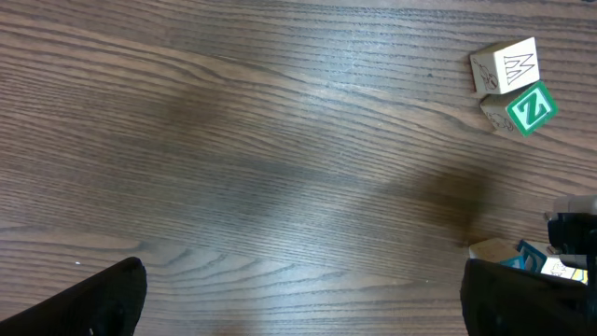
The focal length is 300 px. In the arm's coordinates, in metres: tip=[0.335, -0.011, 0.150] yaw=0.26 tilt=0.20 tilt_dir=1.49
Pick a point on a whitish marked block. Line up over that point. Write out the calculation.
Whitish marked block: pixel (505, 64)
Where the gripper would land: (285, 158)
Error right in the picture ~ 0.149 m
Error up in the picture ~ 0.074 m
Picture right, in the arm's axes = (cos(yaw), sin(yaw)) = (cos(0.26), sin(0.26)) = (0.966, 0.257)
Picture up, in the arm's axes = (-sin(yaw), cos(yaw)) = (-0.257, 0.966)
Move = error right * picture right + error up * picture up = 0.149 * (0.966, 0.257) + 0.074 * (-0.257, 0.966) = (0.125, 0.110) m
Target = tip + move = (0.335, -0.011) + (0.125, 0.110) = (0.460, 0.099) m
Distance to move = sqrt(0.125**2 + 0.110**2) = 0.167 m
Lined up to begin with (within 0.02 m)? 0.167 >= 0.02, so no
